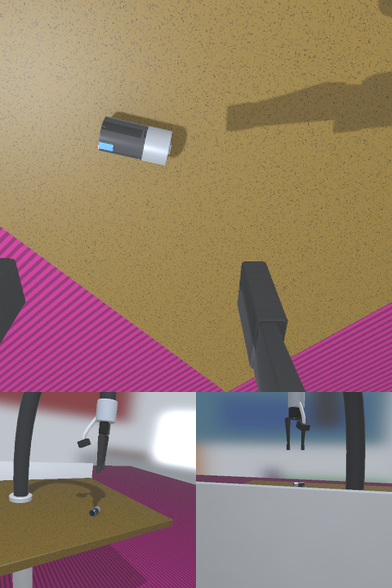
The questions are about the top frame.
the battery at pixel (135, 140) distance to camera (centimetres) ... 23.0
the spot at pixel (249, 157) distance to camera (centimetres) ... 26.5
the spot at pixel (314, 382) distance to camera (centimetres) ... 139.4
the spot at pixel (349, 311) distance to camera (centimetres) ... 34.1
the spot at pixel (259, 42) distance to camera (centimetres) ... 22.8
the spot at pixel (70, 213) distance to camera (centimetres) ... 28.2
